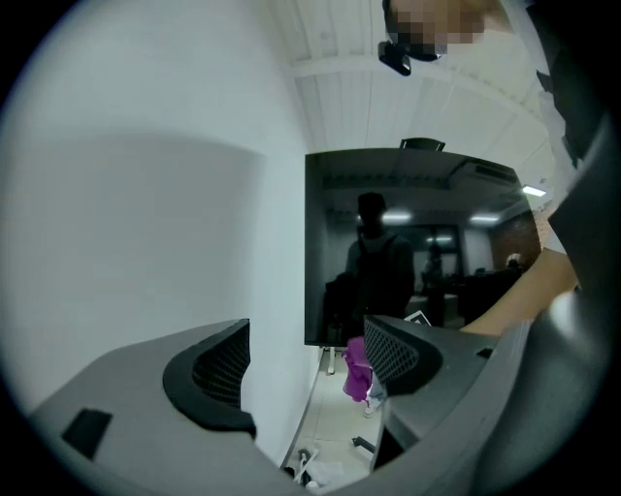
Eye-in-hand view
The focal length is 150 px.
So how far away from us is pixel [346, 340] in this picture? 379 millimetres
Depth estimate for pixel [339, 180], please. 484 millimetres
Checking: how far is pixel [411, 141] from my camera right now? 502 millimetres
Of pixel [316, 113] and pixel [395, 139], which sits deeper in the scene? Pixel [395, 139]
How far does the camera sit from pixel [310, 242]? 448 millimetres
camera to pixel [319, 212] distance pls 467 millimetres
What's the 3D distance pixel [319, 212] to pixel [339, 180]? 142 millimetres
